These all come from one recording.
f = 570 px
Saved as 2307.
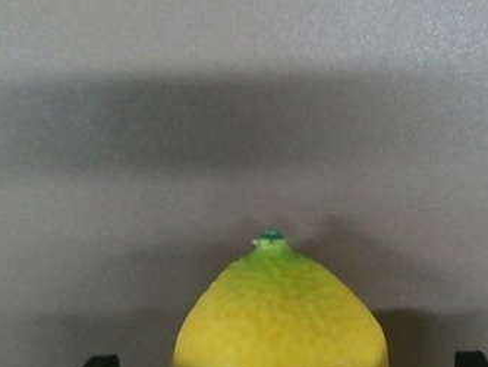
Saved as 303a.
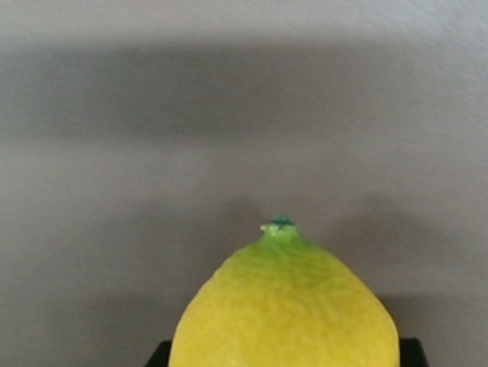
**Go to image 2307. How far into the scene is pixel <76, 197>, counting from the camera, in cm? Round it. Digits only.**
18

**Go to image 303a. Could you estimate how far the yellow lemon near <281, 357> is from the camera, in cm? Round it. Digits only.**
12

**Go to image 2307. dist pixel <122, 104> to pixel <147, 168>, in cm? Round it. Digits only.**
2

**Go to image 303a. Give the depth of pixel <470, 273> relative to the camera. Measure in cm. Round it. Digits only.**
17

